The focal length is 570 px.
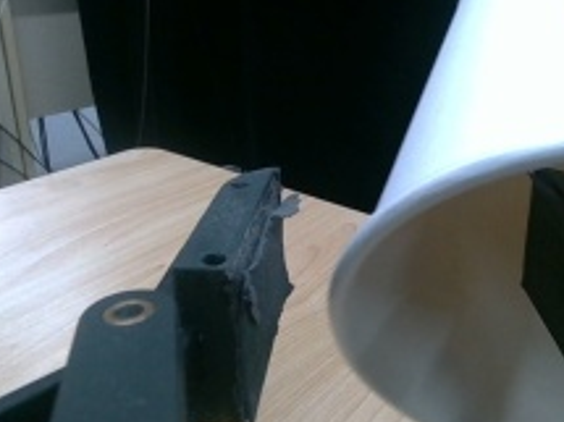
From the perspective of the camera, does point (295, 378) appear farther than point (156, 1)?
No

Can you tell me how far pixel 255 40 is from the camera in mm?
1176

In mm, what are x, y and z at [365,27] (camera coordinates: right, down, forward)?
(151, -328, 991)

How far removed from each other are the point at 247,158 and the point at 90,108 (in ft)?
2.183

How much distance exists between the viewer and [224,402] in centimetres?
8.0

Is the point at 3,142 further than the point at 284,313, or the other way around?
the point at 3,142

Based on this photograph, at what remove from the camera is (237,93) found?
126.4 cm

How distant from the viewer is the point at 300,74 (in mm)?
1130

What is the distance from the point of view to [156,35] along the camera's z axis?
1294mm

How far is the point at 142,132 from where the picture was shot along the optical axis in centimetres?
139.3

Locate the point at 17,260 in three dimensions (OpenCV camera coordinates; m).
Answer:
(-0.156, 0.029, 0.360)

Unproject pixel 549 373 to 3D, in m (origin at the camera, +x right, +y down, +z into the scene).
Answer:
(0.067, 0.041, 0.137)

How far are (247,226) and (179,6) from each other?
128.7 centimetres

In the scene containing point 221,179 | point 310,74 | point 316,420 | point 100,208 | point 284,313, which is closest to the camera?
point 316,420

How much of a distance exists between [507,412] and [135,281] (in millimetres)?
245

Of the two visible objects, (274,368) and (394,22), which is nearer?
(274,368)

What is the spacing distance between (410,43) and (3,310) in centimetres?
80.1

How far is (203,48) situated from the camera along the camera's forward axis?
4.216ft

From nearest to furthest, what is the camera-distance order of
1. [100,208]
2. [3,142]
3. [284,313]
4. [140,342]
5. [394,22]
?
[140,342]
[284,313]
[100,208]
[394,22]
[3,142]

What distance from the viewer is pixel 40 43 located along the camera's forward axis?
1.487 m

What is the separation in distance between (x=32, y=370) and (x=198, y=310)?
22.9 centimetres

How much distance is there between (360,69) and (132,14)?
22.64 inches

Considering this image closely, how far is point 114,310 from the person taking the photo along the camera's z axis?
0.238 ft
